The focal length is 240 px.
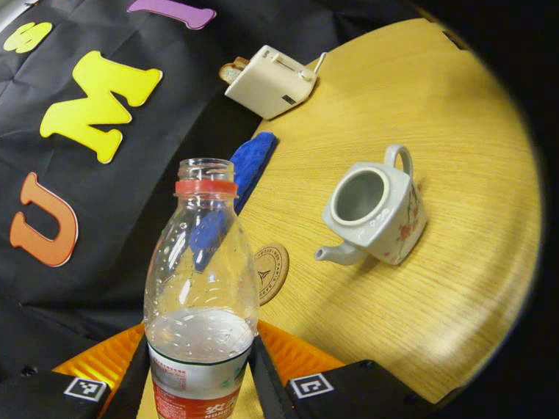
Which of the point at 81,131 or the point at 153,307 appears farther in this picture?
the point at 81,131

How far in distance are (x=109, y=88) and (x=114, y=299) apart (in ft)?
2.42

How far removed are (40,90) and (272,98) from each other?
0.67 metres

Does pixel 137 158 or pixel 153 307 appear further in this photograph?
pixel 137 158

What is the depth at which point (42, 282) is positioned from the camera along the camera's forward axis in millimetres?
421

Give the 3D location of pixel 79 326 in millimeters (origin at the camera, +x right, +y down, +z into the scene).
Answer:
(-632, 454, 475)

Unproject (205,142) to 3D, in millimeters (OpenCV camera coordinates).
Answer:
(-181, -200, 565)

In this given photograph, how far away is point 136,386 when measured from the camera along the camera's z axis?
0.190 ft

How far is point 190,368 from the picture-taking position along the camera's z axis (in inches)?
2.96

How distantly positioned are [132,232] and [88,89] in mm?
486

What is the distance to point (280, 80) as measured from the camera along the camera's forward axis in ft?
1.38

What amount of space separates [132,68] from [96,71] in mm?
107

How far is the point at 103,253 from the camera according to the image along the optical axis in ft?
1.66

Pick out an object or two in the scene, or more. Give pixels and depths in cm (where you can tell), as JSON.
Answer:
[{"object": "bottle", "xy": [201, 304], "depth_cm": 8.5}, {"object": "white toaster", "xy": [272, 81], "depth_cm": 42.0}, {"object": "coaster", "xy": [269, 273]}, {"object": "teapot", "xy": [377, 212], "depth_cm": 12.3}, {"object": "blue cloth", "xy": [251, 164], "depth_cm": 49.2}, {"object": "desk", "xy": [438, 106]}]

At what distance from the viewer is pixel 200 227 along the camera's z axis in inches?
3.61

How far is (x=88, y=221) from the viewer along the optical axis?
0.48 m

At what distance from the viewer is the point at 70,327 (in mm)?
447
